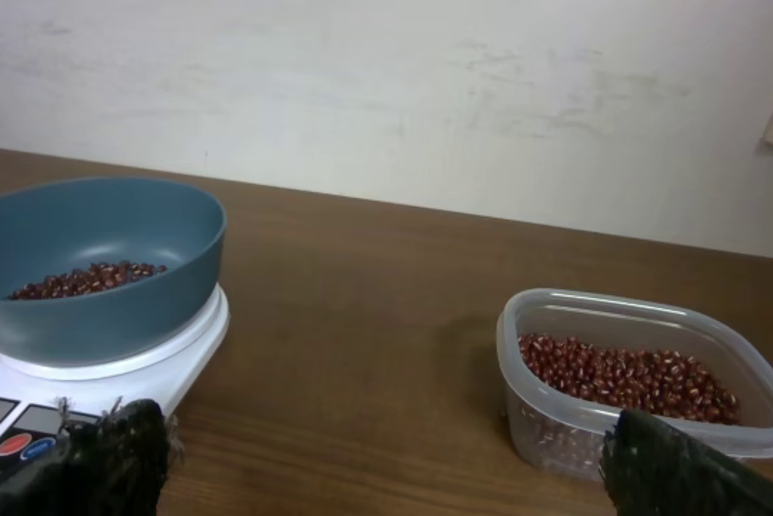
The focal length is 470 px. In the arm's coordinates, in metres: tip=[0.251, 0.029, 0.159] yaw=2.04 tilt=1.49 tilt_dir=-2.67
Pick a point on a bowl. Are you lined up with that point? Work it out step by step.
Bowl: pixel (35, 234)
Going straight down, the gripper lands: below the picture
Gap right in the picture: about -0.259 m
Gap up in the picture: about 0.236 m
Picture right, in the arm's axes = (cos(yaw), sin(yaw)) = (cos(2.04), sin(2.04)) = (-0.452, 0.892)
Picture up, in the arm's axes = (-sin(yaw), cos(yaw)) = (-0.892, -0.452)
Move = gap right * picture right + gap up * picture up = -0.259 * (-0.452, 0.892) + 0.236 * (-0.892, -0.452) = (-0.093, -0.338) m
New position = tip + move = (0.251, 0.029) + (-0.093, -0.338) = (0.158, -0.309) m
Distance to move = sqrt((-0.093)^2 + (-0.338)^2) = 0.351 m
Lined up (within 0.02 m)? 0.351 >= 0.02, so no
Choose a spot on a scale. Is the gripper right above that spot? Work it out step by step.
Scale: pixel (0, 392)
Going straight down, the gripper lands: below the picture
Gap right in the picture: about -0.228 m
Gap up in the picture: about 0.135 m
Picture right, in the arm's axes = (cos(yaw), sin(yaw)) = (cos(2.04), sin(2.04)) = (-0.452, 0.892)
Picture up, in the arm's axes = (-sin(yaw), cos(yaw)) = (-0.892, -0.452)
Move = gap right * picture right + gap up * picture up = -0.228 * (-0.452, 0.892) + 0.135 * (-0.892, -0.452) = (-0.017, -0.264) m
New position = tip + move = (0.251, 0.029) + (-0.017, -0.264) = (0.234, -0.235) m
Distance to move = sqrt((-0.017)^2 + (-0.264)^2) = 0.265 m
Lined up (within 0.02 m)? 0.265 >= 0.02, so no
